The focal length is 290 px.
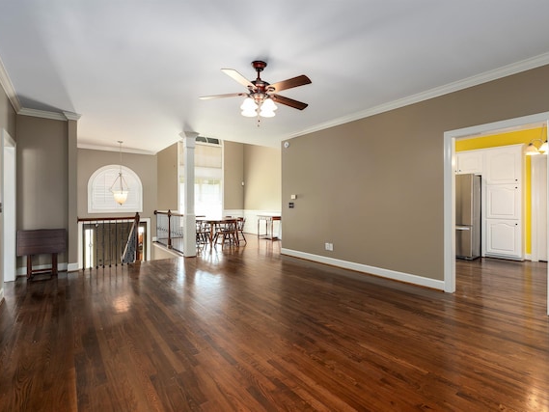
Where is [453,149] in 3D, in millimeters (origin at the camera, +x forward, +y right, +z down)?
(3792, 2426, -766)

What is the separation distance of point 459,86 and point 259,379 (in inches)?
159

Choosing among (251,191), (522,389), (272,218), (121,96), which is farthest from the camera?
(251,191)

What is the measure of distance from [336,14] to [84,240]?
908cm

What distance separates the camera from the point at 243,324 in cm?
289

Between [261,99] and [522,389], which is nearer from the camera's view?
[522,389]

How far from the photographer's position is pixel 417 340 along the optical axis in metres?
2.51

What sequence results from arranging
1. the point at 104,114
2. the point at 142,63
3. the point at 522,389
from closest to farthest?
the point at 522,389 → the point at 142,63 → the point at 104,114

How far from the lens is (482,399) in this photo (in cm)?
173

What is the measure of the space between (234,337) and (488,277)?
4278 mm

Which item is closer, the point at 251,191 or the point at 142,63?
the point at 142,63

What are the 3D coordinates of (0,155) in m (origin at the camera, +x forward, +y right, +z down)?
(3.58, -3.34, -0.61)

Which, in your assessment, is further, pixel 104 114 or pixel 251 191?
pixel 251 191

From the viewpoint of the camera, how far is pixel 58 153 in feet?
16.8

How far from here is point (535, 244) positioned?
18.2 feet

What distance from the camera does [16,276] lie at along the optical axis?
483cm

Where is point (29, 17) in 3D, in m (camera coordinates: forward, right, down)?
(2.43, -2.03, -1.56)

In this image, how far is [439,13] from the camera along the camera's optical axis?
2280 mm

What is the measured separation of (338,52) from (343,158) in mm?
2482

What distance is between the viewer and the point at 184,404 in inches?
68.5

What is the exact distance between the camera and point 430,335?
2.60m

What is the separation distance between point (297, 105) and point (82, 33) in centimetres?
214

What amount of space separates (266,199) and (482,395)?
30.6ft
